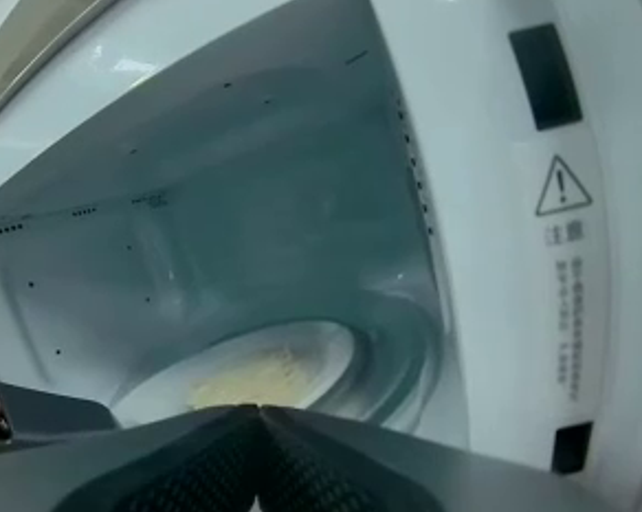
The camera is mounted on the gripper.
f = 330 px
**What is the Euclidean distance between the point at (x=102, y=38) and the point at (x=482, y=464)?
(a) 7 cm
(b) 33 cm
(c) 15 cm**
c

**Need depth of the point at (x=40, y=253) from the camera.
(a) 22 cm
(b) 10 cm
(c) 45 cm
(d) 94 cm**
a

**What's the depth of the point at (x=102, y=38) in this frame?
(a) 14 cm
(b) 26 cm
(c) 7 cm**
c

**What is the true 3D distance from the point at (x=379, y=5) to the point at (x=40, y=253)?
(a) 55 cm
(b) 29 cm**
b

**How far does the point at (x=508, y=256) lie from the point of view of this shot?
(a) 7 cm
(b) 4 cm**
a

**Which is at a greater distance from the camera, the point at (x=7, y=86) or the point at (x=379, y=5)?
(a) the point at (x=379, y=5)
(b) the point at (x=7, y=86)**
b

